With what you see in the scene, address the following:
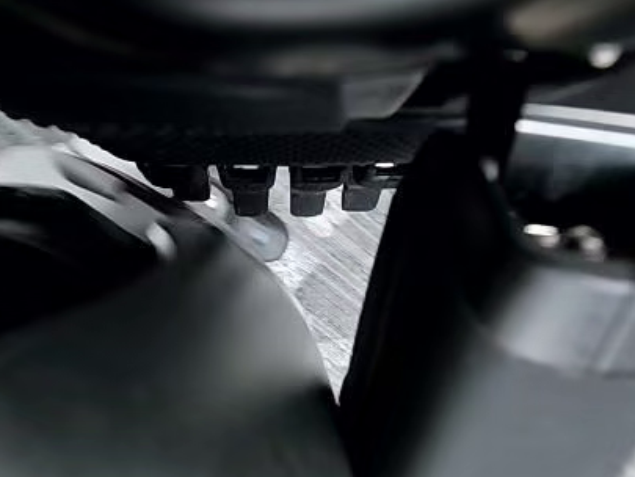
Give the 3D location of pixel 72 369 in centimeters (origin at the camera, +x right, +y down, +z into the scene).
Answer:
(-3.0, 1.6, 5.4)

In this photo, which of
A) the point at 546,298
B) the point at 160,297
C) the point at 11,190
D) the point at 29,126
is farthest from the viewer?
the point at 29,126

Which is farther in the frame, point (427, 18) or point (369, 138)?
point (369, 138)

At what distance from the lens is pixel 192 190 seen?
131 millimetres

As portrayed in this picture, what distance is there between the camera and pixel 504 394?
5.1 centimetres

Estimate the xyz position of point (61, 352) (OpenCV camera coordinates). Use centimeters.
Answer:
(-3.0, 1.3, 5.2)

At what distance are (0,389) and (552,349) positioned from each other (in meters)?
0.060

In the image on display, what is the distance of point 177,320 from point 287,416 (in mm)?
23

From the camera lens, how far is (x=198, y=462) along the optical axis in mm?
88

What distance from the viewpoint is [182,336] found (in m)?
0.067

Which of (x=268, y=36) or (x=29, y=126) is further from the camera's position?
(x=29, y=126)

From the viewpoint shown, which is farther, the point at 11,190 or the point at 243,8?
the point at 11,190

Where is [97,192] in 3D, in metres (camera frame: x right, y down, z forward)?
(-0.060, -0.013, 0.126)

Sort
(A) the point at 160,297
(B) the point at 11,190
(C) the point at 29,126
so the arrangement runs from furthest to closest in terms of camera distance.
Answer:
(C) the point at 29,126 > (B) the point at 11,190 > (A) the point at 160,297

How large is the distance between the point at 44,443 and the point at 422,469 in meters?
0.060

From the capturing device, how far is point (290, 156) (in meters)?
0.087

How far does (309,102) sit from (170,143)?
39 mm

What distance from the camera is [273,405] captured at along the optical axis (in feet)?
0.232

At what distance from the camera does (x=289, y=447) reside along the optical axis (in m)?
0.066

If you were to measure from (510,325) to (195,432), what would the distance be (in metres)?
0.070

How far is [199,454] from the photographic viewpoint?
3.51 inches

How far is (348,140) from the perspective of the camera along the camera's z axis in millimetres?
79

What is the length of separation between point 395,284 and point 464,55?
2.7cm
